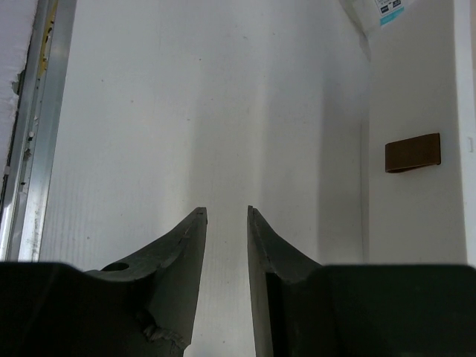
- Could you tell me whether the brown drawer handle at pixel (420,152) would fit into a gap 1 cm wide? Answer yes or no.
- no
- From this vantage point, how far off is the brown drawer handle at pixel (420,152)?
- around 18.5 cm
